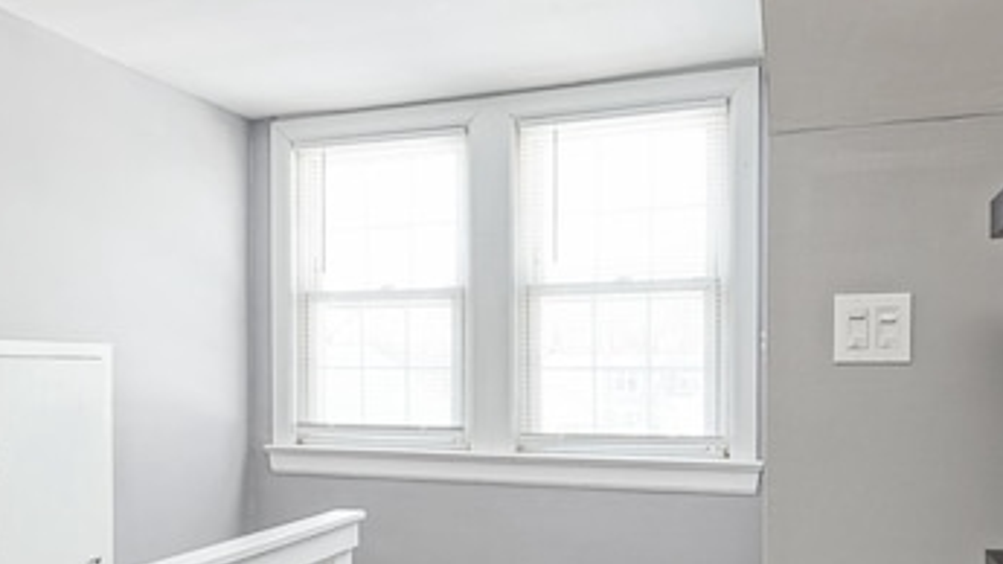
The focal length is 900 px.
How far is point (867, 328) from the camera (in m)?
1.541
